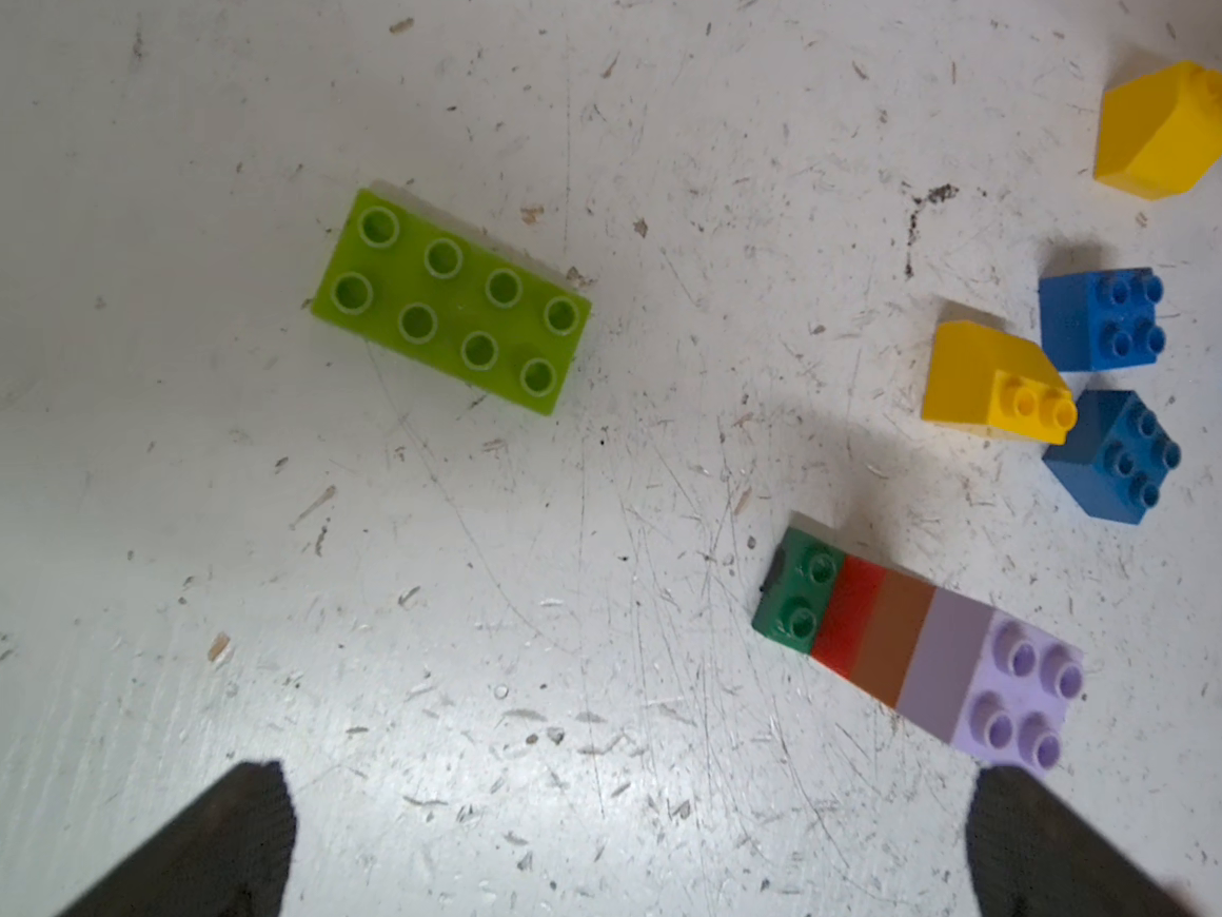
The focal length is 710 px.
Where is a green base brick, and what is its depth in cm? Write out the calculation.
Location: (418, 291)
Endpoints: (335, 249), (574, 355)
Apparent size = √((574 − 335)² + (355 − 249)²) = 261 px
Real size ≈ 6.2 cm
Depth = focal length × real size ÷ apparent size = 710 × 6.2 ÷ 261 = 16.9 cm
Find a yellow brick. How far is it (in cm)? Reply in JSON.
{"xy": [1170, 124], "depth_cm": 23.8}
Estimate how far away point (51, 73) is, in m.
0.156
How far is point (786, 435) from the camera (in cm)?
22.0
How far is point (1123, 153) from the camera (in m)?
0.250
